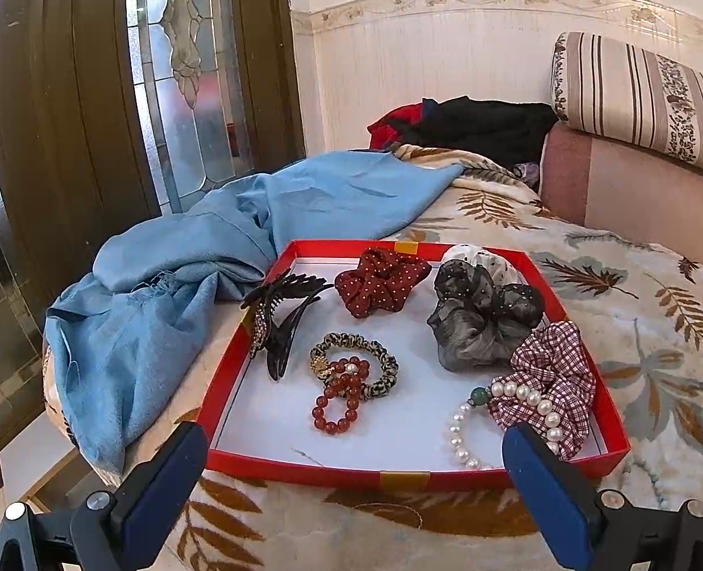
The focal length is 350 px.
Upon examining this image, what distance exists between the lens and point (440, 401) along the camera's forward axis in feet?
0.725

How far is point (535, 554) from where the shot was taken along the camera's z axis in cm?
12.3

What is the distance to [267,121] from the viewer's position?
43.37 inches

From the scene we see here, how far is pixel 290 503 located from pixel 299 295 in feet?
0.563

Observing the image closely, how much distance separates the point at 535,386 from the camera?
7.58 inches

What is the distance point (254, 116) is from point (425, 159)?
644 millimetres

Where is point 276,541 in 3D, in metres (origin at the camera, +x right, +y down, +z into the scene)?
(-0.043, 0.139, 0.151)

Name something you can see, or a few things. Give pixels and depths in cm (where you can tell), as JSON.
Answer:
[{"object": "pearl bracelet", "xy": [483, 417]}, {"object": "red tray", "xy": [415, 478], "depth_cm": 15.4}, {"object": "leopard-print hair tie", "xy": [355, 357]}]

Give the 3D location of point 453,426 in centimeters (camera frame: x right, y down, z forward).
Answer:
(6.3, 8.6, 19.6)

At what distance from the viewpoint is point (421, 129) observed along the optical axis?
0.834 m

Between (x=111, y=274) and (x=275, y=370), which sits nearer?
(x=275, y=370)

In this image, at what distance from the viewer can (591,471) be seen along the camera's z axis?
0.148 m

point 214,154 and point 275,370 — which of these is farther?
point 214,154

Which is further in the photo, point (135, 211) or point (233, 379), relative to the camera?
point (135, 211)

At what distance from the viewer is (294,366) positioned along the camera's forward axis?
258 mm

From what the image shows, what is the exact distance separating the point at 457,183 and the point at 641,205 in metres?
0.379

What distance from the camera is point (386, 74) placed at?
999mm

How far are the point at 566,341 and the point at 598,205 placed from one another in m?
0.513
